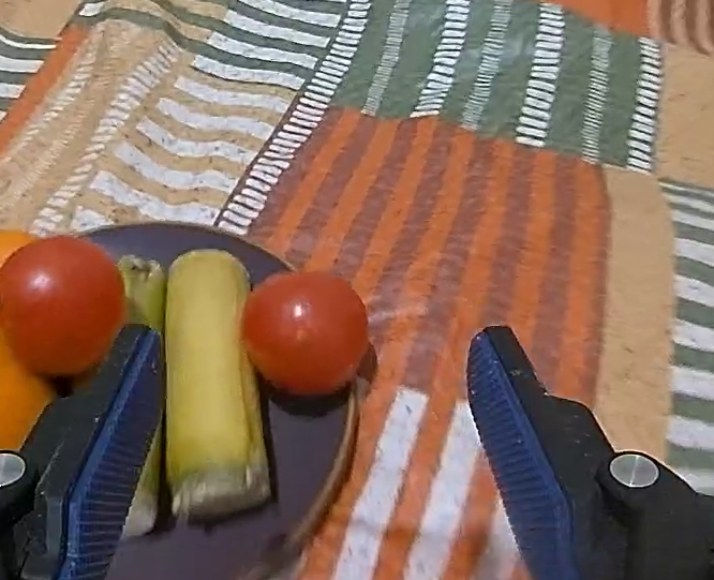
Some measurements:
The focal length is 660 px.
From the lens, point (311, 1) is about 43.8 cm away.
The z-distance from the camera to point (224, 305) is 25.5 cm.
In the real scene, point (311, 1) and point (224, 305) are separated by 27.9 cm, point to point.
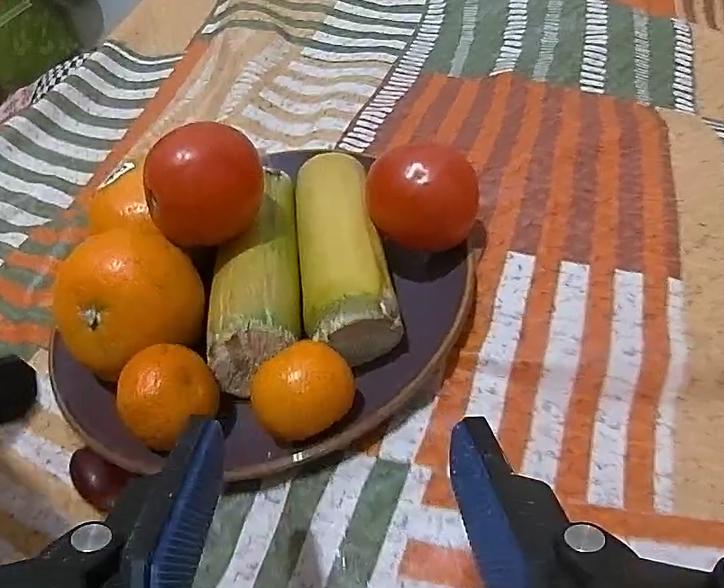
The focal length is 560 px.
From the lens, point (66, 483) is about 18.9 cm away.
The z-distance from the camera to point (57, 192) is 35.2 cm.
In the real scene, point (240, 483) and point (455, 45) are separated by 34.9 cm, point to point.
